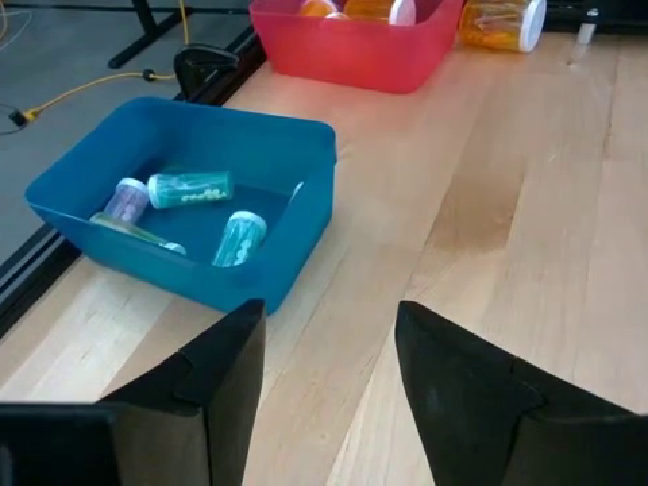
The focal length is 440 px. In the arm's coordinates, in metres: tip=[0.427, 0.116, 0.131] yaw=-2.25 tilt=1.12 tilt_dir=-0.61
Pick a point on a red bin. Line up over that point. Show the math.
Red bin: pixel (357, 61)
Going straight down, the gripper lands at: (356, 485)
Gap right in the picture ≈ 0.039 m
Gap up in the picture ≈ 0.353 m
Picture right, in the arm's axes = (cos(yaw), sin(yaw)) = (cos(-2.25), sin(-2.25)) = (-0.628, -0.778)
Picture up, in the arm's axes = (-sin(yaw), cos(yaw)) = (0.778, -0.628)
Move = gap right × picture right + gap up × picture up = 0.039 × (-0.628, -0.778) + 0.353 × (0.778, -0.628) = (0.250, -0.252) m
New position = tip + move = (0.427, 0.116) + (0.250, -0.252) = (0.677, -0.136) m
Length of the move = √(0.250² + (-0.252)²) = 0.355 m
Lined up to begin with (within 0.02 m)? 0.355 ≥ 0.02, so no
